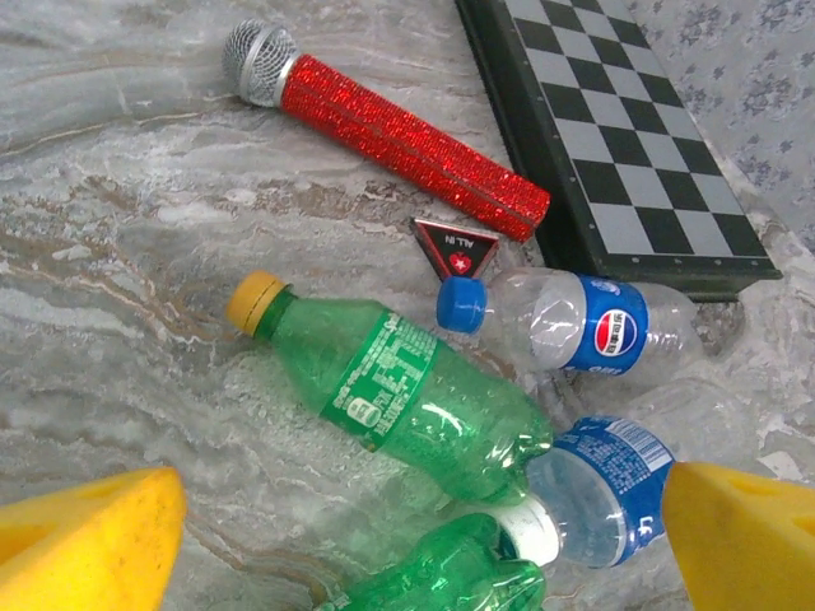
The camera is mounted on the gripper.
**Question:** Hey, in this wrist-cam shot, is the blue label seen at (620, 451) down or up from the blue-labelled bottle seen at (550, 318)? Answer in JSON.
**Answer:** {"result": "down"}

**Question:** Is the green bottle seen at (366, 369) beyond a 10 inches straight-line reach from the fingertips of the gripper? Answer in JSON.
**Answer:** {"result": false}

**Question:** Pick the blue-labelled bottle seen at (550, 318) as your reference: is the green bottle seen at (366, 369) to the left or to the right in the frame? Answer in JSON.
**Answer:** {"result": "left"}

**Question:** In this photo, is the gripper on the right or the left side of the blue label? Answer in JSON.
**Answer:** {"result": "left"}

